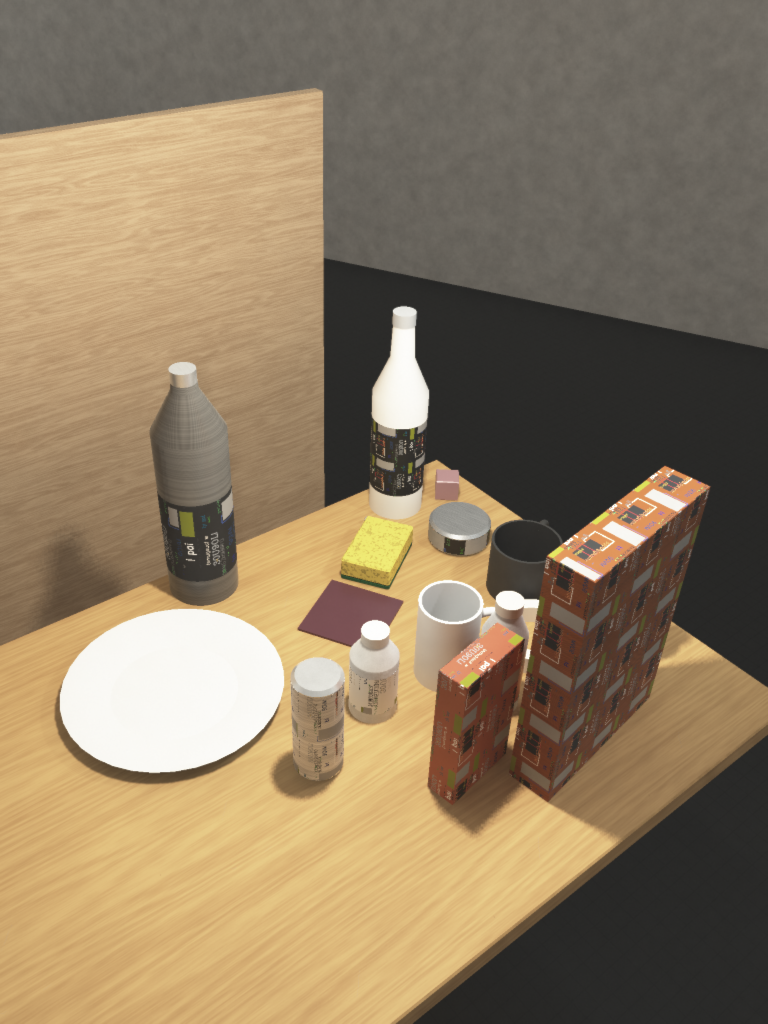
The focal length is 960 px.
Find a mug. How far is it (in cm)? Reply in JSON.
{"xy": [521, 547], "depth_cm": 126.6}
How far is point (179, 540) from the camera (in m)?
1.143
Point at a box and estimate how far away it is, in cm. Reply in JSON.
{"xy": [603, 627], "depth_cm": 87.0}
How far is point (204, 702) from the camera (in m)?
1.069
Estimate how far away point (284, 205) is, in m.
1.463
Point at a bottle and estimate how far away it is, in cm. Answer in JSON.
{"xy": [399, 426], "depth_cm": 126.8}
